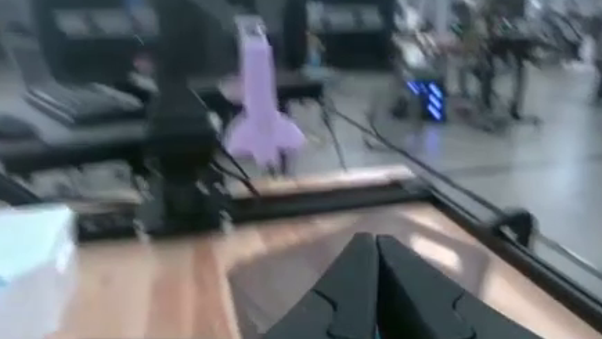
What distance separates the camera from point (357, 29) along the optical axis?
0.872ft

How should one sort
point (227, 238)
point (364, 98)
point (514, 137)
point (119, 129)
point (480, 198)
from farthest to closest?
point (364, 98)
point (514, 137)
point (480, 198)
point (119, 129)
point (227, 238)

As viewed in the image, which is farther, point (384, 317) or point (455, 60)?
point (455, 60)

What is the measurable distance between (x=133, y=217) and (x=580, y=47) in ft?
20.406

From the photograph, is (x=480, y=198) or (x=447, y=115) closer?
(x=480, y=198)

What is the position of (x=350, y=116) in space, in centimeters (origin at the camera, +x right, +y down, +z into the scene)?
(55.4, -57.5, 492.9)

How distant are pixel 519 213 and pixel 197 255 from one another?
0.410 metres

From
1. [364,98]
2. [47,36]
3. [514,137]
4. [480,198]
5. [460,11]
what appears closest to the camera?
[47,36]

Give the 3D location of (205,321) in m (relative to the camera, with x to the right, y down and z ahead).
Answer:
(-0.090, 0.145, 0.434)

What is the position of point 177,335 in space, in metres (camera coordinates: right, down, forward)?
(-0.111, 0.151, 0.416)

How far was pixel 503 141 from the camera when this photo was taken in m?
4.395

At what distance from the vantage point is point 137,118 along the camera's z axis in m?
1.002

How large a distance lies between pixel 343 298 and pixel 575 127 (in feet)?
18.184

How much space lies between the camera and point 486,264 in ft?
1.197

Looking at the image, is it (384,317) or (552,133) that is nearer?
(384,317)

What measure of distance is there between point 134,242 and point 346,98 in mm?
5023

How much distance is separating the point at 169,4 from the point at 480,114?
5.291m

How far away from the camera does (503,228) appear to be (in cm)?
56.6

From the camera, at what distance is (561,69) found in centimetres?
573.6

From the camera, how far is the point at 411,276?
0.257ft

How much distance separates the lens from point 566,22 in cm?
534.4

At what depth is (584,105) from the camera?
5347mm

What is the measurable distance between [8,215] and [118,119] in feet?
1.780
